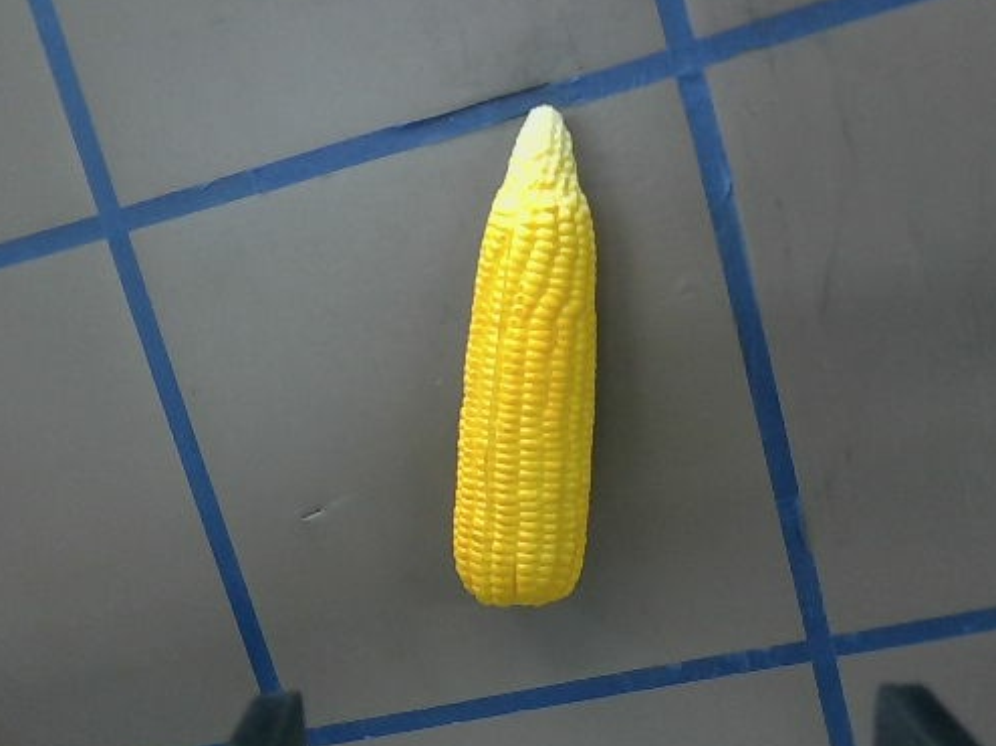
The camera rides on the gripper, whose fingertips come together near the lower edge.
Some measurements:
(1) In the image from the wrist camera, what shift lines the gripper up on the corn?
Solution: Shift 0.6 cm left and 4.4 cm up.
